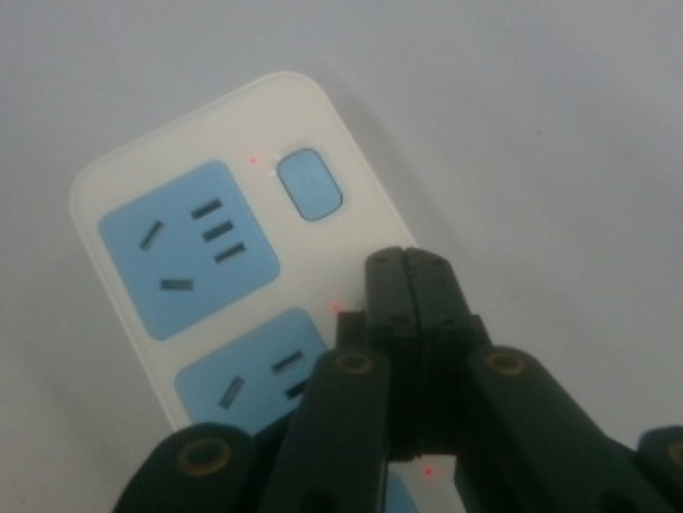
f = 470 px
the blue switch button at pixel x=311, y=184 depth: 11.7 cm
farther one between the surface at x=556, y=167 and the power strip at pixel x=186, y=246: The surface at x=556, y=167
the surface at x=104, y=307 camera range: 14.2 cm
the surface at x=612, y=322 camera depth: 13.9 cm
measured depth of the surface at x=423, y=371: 7.8 cm
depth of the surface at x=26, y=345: 14.0 cm
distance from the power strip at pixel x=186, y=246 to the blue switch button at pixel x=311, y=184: 3.4 cm
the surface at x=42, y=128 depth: 15.1 cm
